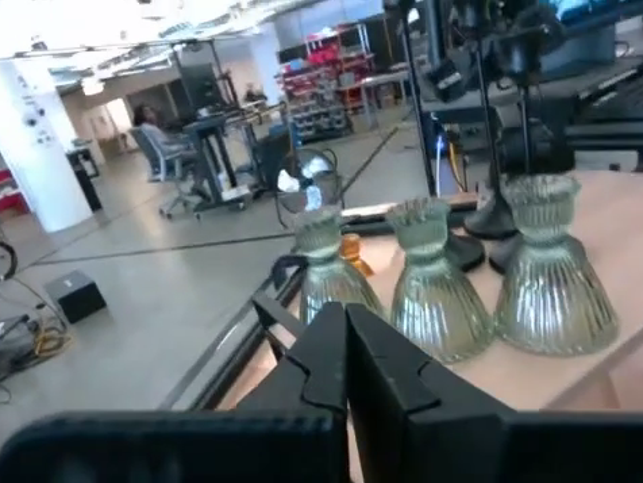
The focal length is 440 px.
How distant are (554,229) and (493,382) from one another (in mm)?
85

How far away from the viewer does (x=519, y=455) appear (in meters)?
0.036

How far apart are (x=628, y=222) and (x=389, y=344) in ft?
0.998

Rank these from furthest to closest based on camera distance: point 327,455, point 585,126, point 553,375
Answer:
point 585,126, point 553,375, point 327,455

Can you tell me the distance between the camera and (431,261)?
256 mm

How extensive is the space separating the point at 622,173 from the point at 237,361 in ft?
1.424

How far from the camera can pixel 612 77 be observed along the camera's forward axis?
30.33 inches

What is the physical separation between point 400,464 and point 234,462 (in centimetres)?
3.6

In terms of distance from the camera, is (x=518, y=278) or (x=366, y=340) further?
(x=518, y=278)

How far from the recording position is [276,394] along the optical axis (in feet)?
0.201

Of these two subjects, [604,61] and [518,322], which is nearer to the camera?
[518,322]

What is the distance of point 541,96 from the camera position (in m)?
0.774

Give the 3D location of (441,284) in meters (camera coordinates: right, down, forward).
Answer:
(0.068, 0.025, 0.254)

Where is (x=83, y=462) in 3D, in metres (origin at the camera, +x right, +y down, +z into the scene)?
(-0.019, 0.018, 0.034)

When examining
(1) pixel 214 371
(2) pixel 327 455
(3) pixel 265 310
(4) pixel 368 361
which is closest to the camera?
(2) pixel 327 455

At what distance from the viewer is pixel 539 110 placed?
2.506ft

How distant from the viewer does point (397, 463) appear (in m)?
0.064

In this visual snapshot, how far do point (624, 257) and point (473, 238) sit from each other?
0.338 ft

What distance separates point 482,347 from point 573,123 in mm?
653

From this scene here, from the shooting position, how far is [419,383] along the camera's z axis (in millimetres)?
66

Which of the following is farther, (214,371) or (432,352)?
(214,371)

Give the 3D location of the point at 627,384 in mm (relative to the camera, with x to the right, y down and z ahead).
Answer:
(247, 116, 359)

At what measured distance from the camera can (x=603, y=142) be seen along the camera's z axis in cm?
70.3
